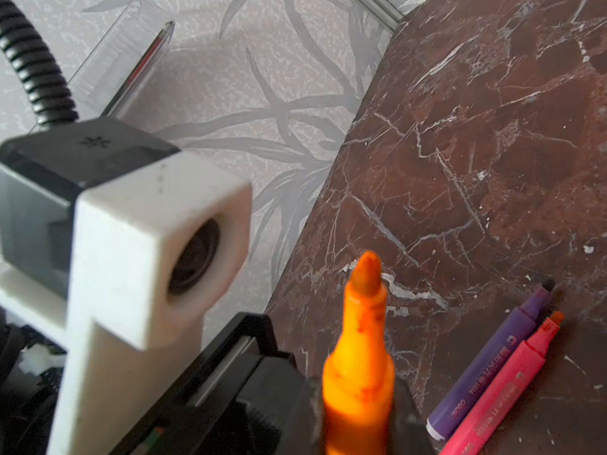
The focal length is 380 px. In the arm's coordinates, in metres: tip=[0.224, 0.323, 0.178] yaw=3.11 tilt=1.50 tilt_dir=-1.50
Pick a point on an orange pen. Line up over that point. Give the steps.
Orange pen: at (358, 372)
Spot straight below the gripper: (345, 395)
Error right in the picture ≈ 0.022 m
Error up in the picture ≈ -0.009 m, after correcting for the viewing angle (in raw pixels, the point is above the landing spot)
Picture right, in the arm's axes = (cos(yaw), sin(yaw)) = (cos(3.11), sin(3.11)) = (-1.000, 0.032)
Picture up, in the arm's axes = (-sin(yaw), cos(yaw)) = (-0.032, -1.000)
Move = error right × picture right + error up × picture up = 0.022 × (-1.000, 0.032) + (-0.009) × (-0.032, -1.000) = (-0.022, 0.010) m
Goal = tip + move = (0.224, 0.323) + (-0.022, 0.010) = (0.202, 0.333) m
Length of the move = √((-0.022)² + 0.010²) = 0.024 m
Lined up to begin with (within 0.02 m)? 0.024 ≥ 0.02, so no
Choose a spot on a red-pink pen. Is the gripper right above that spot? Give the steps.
Red-pink pen: at (524, 363)
Spot straight below the gripper: (345, 395)
Error right in the picture ≈ -0.029 m, after correcting for the viewing angle (in raw pixels, the point is right of the landing spot)
Error up in the picture ≈ 0.078 m
Picture right, in the arm's axes = (cos(yaw), sin(yaw)) = (cos(3.11), sin(3.11)) = (-1.000, 0.032)
Picture up, in the arm's axes = (-sin(yaw), cos(yaw)) = (-0.032, -1.000)
Move = error right × picture right + error up × picture up = -0.029 × (-1.000, 0.032) + 0.078 × (-0.032, -1.000) = (0.027, -0.079) m
Goal = tip + move = (0.224, 0.323) + (0.027, -0.079) = (0.251, 0.244) m
Length of the move = √(0.027² + (-0.079)²) = 0.083 m
Lined up (within 0.02 m)? 0.083 ≥ 0.02, so no
